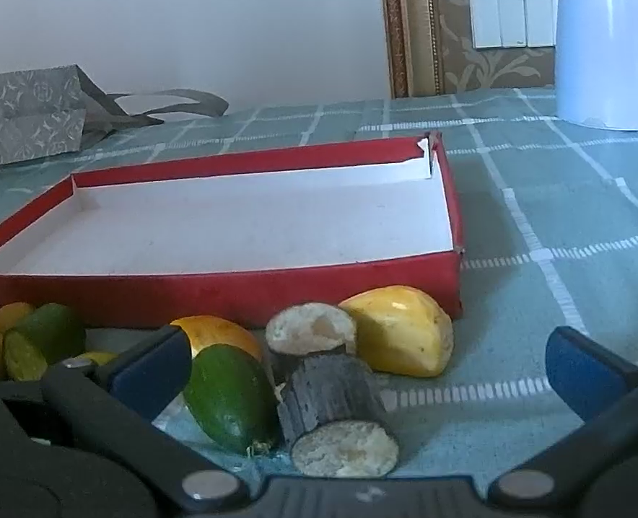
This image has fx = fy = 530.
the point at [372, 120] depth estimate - 61.9 centimeters
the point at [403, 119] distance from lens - 60.1 centimeters
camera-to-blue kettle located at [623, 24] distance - 44.3 centimeters
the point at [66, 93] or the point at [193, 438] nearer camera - the point at [193, 438]
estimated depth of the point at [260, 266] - 31.5 centimeters
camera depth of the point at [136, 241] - 37.1 centimeters
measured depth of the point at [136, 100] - 78.8 centimeters
